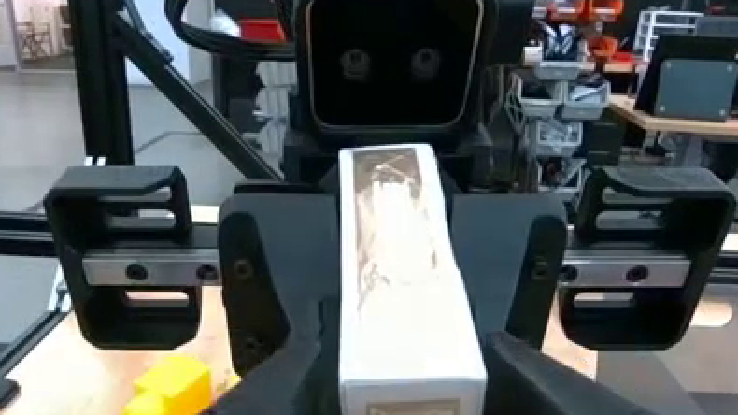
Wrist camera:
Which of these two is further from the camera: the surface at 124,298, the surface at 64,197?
The surface at 124,298.

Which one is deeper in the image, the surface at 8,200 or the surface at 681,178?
The surface at 8,200.

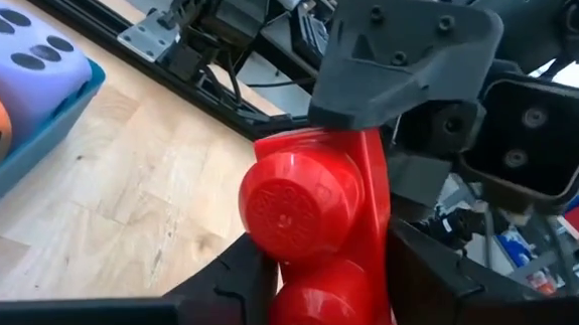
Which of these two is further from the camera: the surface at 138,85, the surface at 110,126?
The surface at 138,85.

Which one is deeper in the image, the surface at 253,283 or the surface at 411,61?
The surface at 411,61.

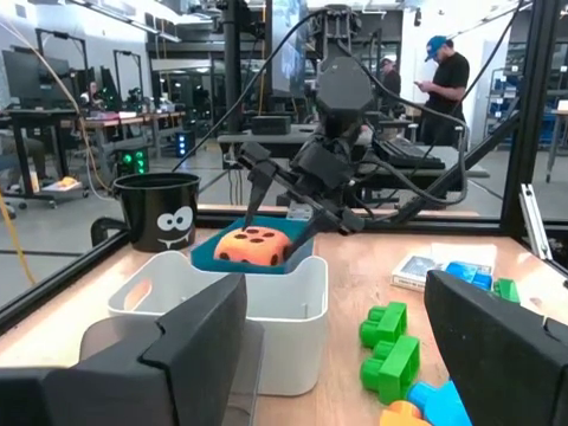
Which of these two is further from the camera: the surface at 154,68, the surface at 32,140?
The surface at 154,68.

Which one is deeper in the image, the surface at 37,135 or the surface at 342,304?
The surface at 37,135.

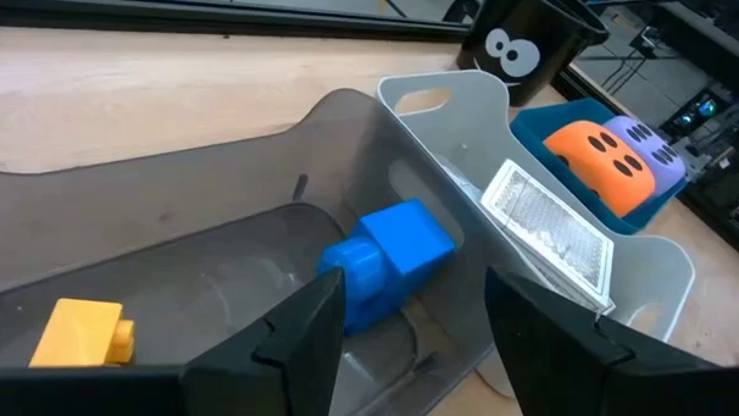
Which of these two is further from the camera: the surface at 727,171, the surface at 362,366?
The surface at 727,171.

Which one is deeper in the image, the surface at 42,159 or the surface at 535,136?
The surface at 535,136.

